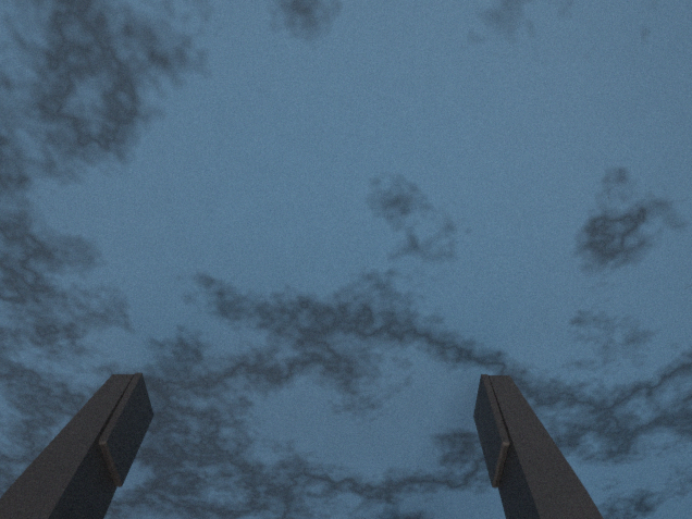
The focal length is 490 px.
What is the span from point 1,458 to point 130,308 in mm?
78

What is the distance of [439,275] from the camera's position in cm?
11.8

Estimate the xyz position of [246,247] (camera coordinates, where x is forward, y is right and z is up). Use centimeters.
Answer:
(11.5, -2.3, 0.3)

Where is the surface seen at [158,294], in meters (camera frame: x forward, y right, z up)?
(0.122, -0.046, -0.008)

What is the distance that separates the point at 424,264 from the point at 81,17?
0.278ft

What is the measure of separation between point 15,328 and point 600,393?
0.157 metres

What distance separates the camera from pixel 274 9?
88mm

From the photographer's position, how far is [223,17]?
0.089 m

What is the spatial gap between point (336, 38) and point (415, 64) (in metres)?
0.016

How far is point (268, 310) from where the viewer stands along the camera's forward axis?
124 millimetres

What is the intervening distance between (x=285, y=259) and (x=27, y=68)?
0.206 feet

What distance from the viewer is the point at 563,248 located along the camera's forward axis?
0.114 meters

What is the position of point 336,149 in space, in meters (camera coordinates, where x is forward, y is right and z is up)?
(0.102, -0.002, 0.023)

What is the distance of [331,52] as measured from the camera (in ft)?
0.301

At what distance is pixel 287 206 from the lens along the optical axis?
0.357 feet

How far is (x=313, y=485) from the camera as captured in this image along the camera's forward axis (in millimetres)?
162

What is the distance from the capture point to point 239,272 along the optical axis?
0.388 ft
